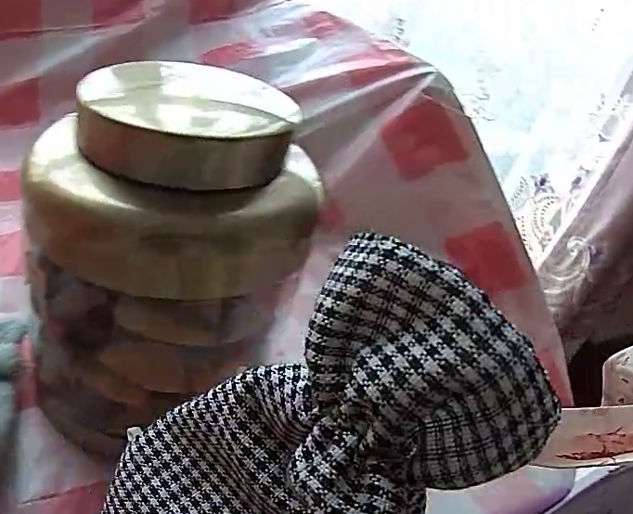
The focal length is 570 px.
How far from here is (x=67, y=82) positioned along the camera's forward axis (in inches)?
20.61

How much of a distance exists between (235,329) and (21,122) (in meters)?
0.389

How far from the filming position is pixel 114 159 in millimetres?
203

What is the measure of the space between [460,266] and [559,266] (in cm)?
88.8

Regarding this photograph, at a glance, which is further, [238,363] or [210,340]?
[238,363]

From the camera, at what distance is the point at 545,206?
1272mm

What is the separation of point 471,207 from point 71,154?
0.306 m

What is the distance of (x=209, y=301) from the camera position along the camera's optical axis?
0.783ft

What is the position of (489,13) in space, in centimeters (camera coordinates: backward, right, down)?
(-89.1, 28.2, -43.0)

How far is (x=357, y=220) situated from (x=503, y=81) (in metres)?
0.710

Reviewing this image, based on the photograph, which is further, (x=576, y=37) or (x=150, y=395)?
(x=576, y=37)

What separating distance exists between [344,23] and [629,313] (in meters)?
1.350

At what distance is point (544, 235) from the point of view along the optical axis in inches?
50.89

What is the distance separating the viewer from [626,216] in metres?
1.065

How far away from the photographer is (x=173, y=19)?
582 millimetres

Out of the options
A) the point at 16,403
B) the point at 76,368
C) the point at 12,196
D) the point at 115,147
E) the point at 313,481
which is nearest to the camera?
the point at 313,481

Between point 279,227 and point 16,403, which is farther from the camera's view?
point 16,403

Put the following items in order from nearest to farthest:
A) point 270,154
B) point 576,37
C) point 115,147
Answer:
point 115,147
point 270,154
point 576,37

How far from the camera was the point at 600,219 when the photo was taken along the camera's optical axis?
111.4 centimetres

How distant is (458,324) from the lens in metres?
0.097

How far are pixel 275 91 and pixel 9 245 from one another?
0.241 meters

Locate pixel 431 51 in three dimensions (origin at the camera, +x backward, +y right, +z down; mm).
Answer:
(-912, 184, -353)

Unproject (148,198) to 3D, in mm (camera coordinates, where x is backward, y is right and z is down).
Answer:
(-206, -62, -23)
